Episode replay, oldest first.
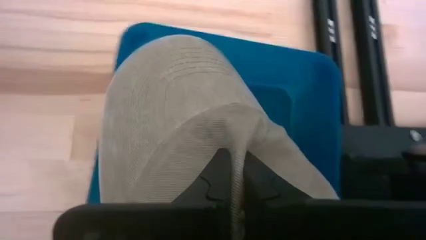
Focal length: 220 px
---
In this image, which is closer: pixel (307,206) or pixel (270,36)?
Pixel (307,206)

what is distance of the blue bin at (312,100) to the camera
21.6 centimetres

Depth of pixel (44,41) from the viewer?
23.3 centimetres

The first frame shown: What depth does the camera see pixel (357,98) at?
25.3 centimetres

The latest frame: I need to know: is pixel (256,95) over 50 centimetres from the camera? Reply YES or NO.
NO

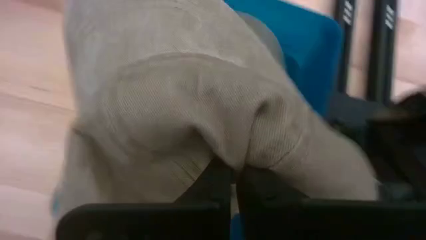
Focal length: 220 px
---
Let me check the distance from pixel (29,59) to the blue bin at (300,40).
32.3 centimetres

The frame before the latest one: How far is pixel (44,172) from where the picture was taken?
20.9 centimetres

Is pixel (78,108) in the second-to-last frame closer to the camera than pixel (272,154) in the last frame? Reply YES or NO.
NO

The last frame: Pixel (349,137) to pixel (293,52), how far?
12.5 centimetres

